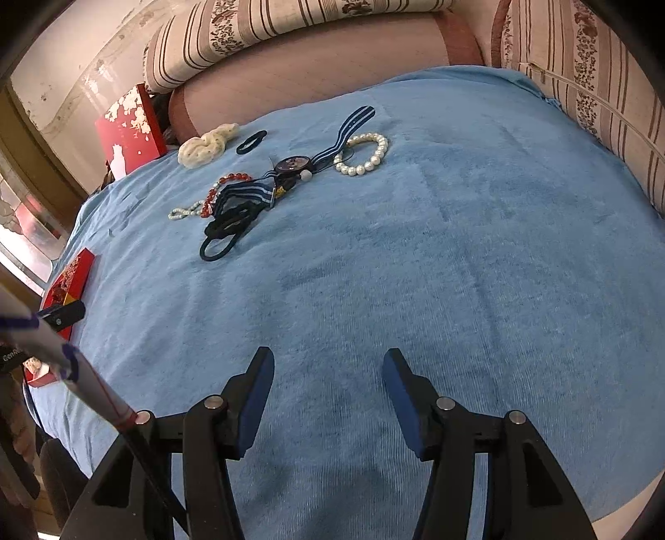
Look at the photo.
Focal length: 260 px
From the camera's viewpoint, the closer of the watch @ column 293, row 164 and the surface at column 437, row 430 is the surface at column 437, row 430.
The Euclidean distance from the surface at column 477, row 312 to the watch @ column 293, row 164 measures 23.2 centimetres.
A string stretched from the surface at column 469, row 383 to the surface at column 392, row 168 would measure 19.5 centimetres.
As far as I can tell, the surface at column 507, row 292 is 13.0 centimetres from the camera.
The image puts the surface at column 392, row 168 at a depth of 21.9 centimetres.
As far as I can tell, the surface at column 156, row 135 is 46.6 centimetres from the camera.
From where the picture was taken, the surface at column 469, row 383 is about 11.3 centimetres away.
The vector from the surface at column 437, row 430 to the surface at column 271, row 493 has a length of 10.8 centimetres.
